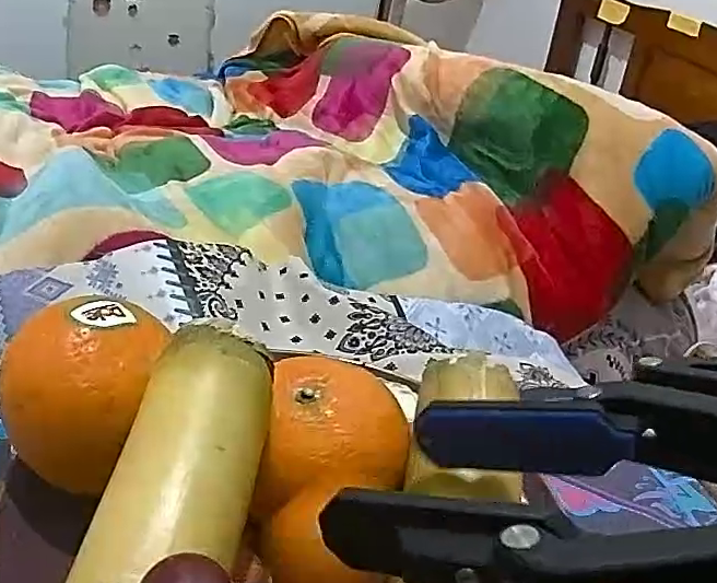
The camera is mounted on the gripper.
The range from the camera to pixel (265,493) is 7 inches.
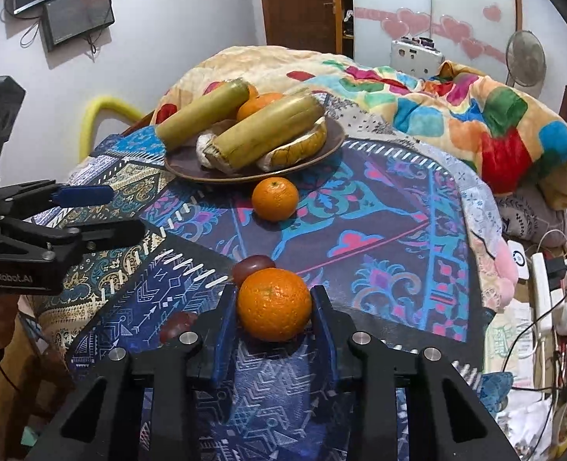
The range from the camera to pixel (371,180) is 8 inches.
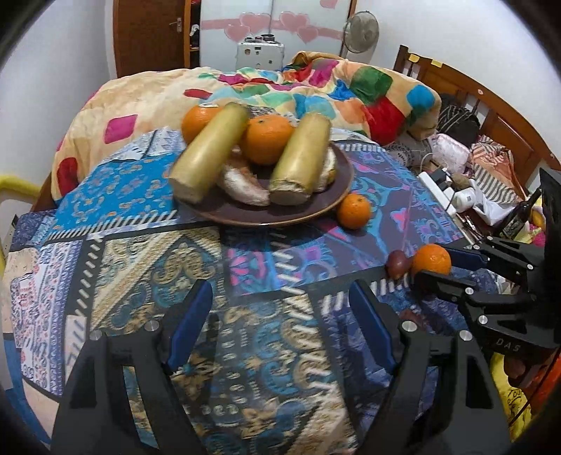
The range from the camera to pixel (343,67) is 24 inches.
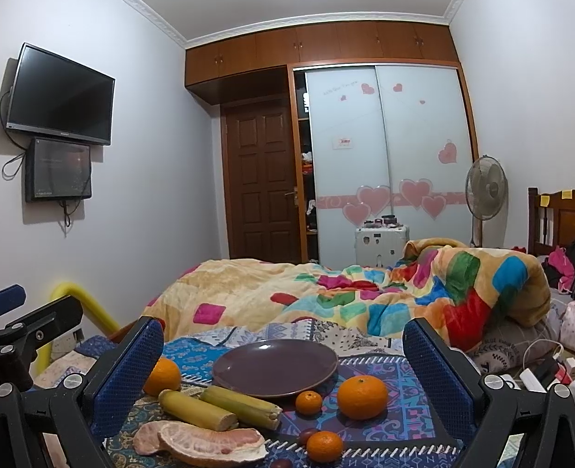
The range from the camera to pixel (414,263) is 46 inches.
